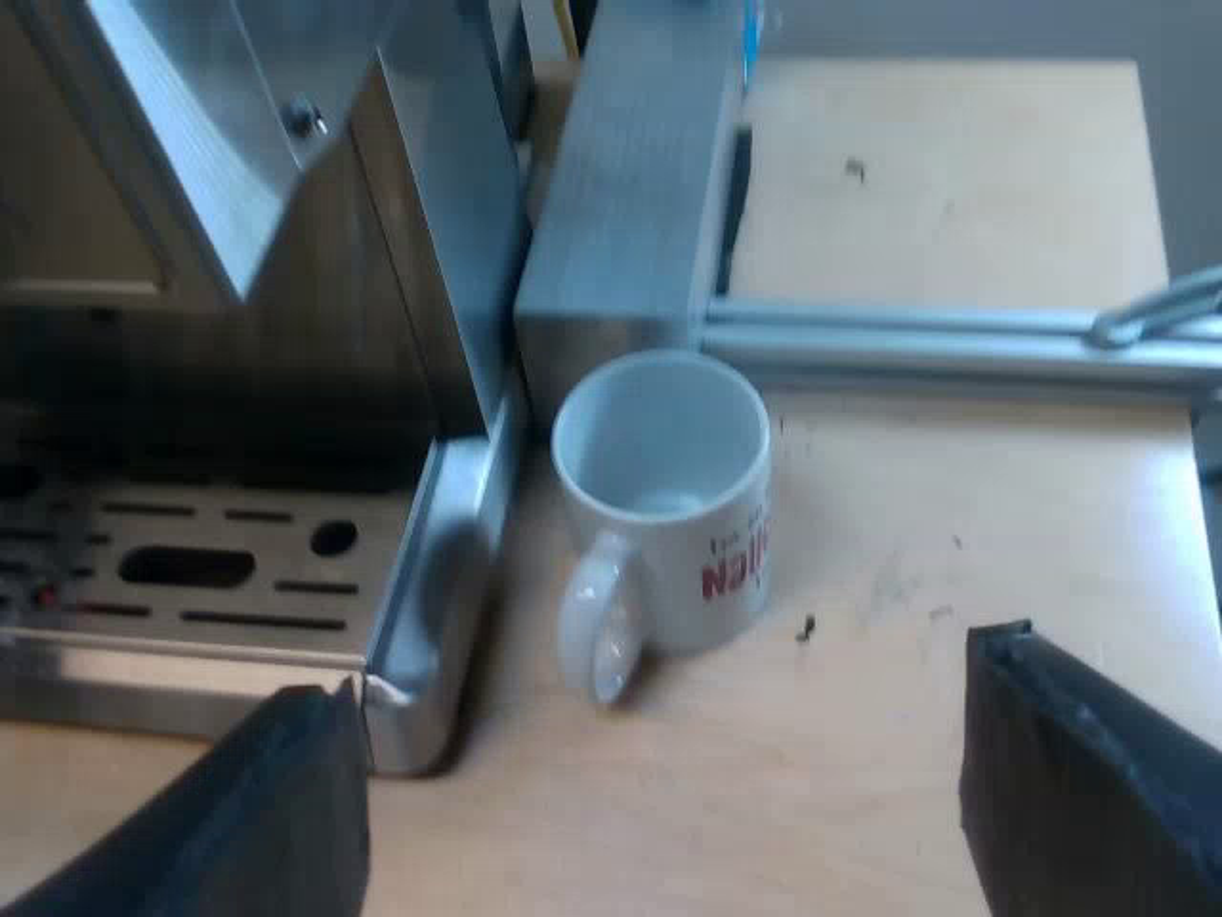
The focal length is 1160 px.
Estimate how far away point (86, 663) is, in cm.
44.4
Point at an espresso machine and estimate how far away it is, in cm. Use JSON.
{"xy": [264, 230], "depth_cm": 30.3}
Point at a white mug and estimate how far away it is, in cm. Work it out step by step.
Location: (659, 438)
Edge pixels: (658, 352), (667, 652)
Size in the image = √((667 − 658)² + (652 − 352)²) = 300 px
Physical size ≈ 12.2 cm
Depth = focal length × physical size ÷ size in the image = 1160 × 12.2 ÷ 300 = 47.2 cm
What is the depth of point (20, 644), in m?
0.450
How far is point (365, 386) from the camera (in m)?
0.484
